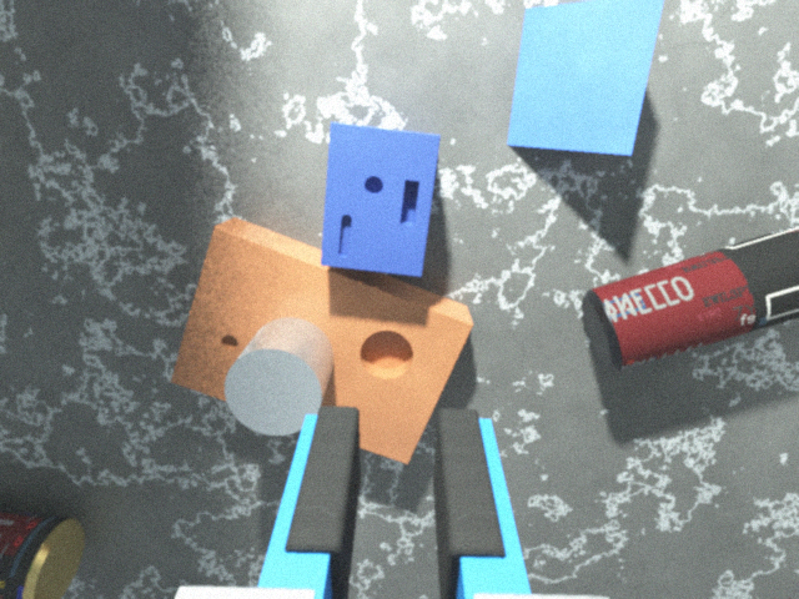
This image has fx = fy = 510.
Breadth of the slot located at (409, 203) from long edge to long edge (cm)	0.8
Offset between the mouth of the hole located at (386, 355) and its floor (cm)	1.5
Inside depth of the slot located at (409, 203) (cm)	1.1
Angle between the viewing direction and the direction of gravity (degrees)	18
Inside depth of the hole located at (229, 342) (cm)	0.6
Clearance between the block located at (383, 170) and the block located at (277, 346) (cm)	0.8
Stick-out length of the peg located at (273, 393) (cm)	4.8
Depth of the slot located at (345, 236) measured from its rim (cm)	0.5
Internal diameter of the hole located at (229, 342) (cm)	1.0
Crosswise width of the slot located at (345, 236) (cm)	0.6
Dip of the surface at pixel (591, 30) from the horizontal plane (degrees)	43
